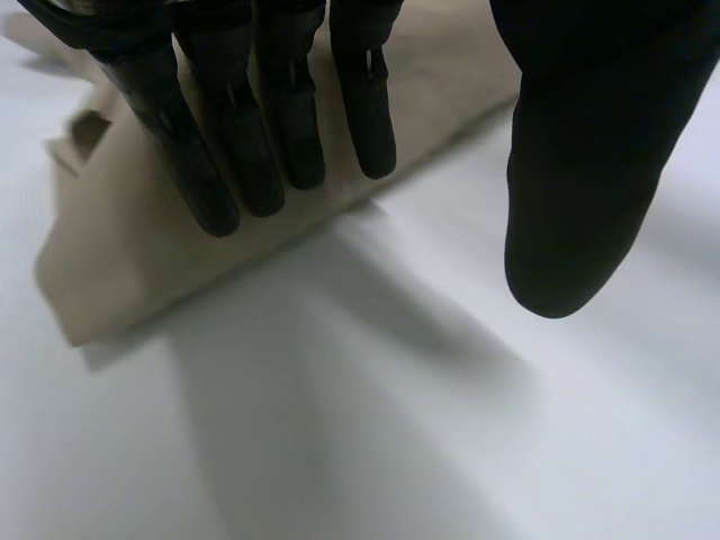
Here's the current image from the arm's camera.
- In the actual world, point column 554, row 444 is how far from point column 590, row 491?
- 1.7 centimeters.
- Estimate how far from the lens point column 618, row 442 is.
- 15.3 centimeters.
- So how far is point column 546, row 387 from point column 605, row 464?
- 3.1 centimeters.
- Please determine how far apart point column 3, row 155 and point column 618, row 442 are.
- 33.7 centimeters.
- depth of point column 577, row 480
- 14.6 centimeters.
